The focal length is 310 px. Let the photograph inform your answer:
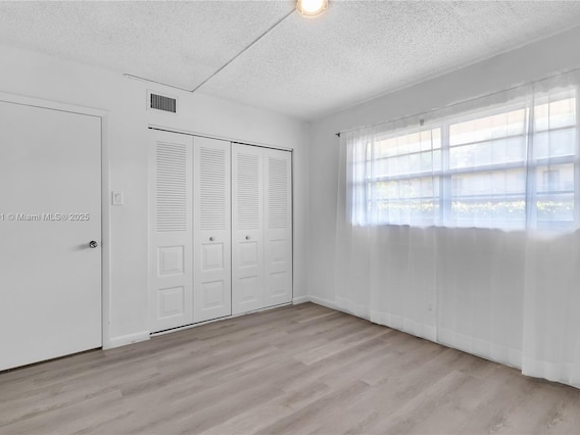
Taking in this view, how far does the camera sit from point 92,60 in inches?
110

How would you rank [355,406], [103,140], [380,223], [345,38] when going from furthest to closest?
[380,223]
[103,140]
[345,38]
[355,406]

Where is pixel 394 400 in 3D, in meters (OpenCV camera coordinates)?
(0.71, 1.25, 2.16)

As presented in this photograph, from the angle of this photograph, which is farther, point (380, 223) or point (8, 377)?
point (380, 223)

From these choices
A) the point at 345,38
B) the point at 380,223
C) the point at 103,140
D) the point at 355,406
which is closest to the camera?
the point at 355,406

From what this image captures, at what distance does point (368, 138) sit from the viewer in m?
3.71

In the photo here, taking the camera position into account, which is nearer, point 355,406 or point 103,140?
point 355,406

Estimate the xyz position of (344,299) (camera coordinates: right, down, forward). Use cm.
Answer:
(70, 105, 403)

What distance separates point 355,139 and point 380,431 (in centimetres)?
298

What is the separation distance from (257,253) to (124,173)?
1.87m

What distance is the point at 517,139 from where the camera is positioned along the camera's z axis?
2584 millimetres

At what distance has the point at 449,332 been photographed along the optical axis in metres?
3.04

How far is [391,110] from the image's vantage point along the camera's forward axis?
3527mm

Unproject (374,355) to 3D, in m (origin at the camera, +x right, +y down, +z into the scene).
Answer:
(0.76, 1.25, 2.84)

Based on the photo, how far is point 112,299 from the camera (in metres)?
3.01

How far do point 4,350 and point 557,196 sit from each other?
4473mm

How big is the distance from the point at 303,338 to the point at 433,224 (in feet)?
5.71

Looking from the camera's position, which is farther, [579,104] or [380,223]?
[380,223]

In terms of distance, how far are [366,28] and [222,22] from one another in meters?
1.06

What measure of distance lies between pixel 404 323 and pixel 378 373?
100 cm

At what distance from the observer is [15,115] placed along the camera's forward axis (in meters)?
2.55

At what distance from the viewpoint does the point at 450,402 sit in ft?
7.01

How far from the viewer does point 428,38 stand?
2473mm
